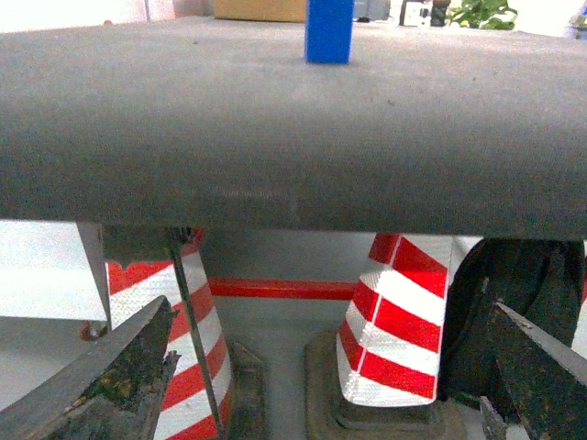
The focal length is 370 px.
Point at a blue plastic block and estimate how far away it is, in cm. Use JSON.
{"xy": [329, 31], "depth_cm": 35.7}
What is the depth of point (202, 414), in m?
0.681
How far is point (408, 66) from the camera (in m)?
0.354
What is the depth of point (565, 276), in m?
0.667
